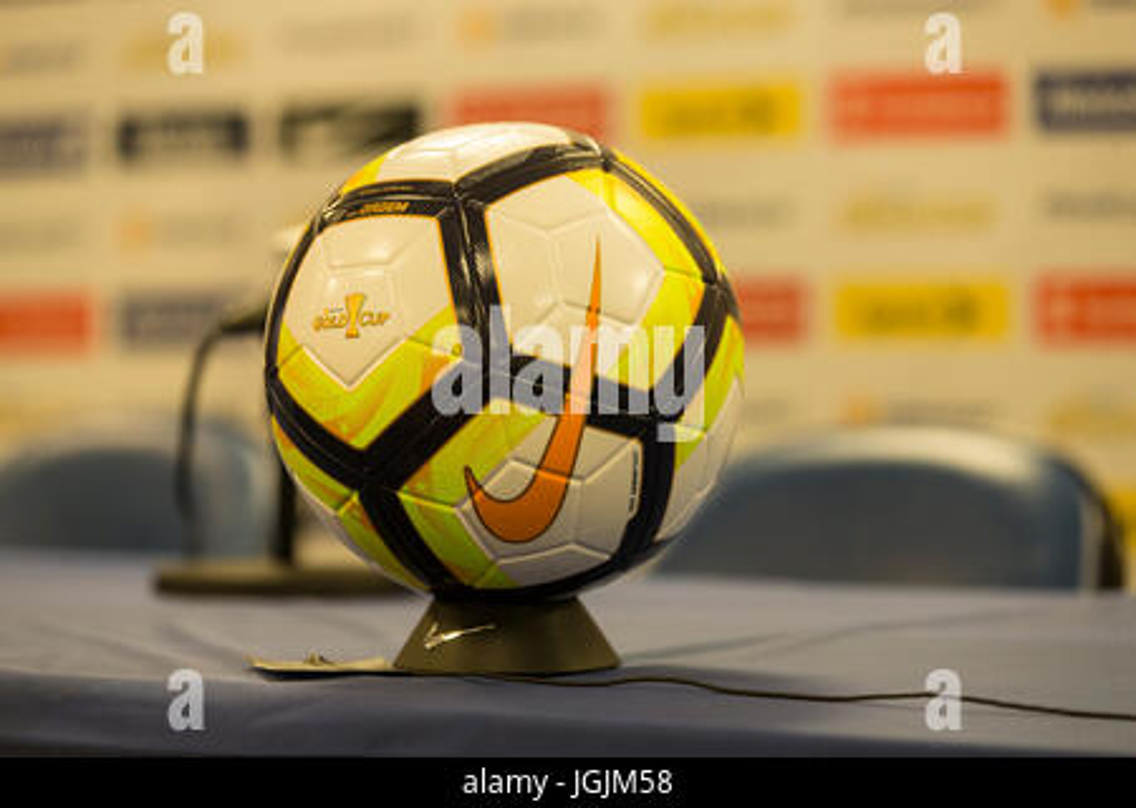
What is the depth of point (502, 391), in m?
1.30
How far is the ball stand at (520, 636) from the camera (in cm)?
133.7
